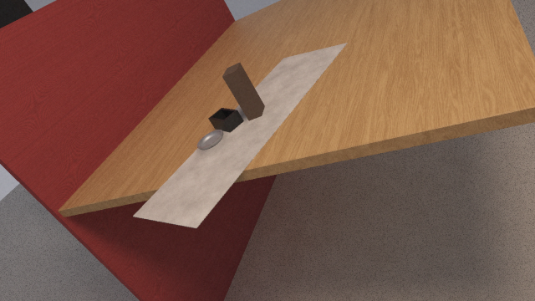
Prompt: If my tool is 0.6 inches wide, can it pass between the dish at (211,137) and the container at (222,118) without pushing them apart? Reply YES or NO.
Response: NO

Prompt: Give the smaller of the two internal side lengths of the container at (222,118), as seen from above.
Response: 1.4 inches

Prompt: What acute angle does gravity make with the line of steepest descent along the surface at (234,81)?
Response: 0°

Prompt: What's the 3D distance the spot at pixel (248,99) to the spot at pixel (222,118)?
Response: 5.2 inches

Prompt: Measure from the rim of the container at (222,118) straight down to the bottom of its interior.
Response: 1.1 inches

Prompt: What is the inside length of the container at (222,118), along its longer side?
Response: 2.8 inches

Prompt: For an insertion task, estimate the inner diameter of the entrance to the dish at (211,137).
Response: 2.5 inches

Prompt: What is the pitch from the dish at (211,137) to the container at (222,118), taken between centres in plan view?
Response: 2.8 inches

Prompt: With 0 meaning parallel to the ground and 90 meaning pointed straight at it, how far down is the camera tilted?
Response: 27°

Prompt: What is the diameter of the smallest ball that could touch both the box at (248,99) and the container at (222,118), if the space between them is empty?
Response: 0.7 inches

